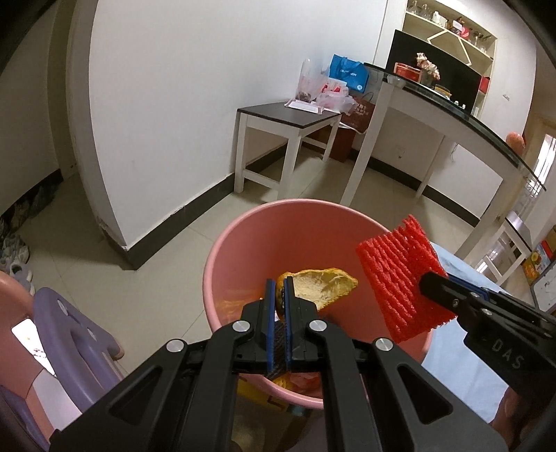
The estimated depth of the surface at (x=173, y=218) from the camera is 75 centimeters.
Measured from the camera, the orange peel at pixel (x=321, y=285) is 15 centimeters away.
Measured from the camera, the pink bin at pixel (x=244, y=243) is 22 centimeters away.
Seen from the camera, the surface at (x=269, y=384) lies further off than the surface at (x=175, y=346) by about 4 centimeters.
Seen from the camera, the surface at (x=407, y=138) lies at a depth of 143 centimeters.
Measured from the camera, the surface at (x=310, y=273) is 15 centimeters away.
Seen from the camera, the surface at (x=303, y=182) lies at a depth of 131 centimeters.
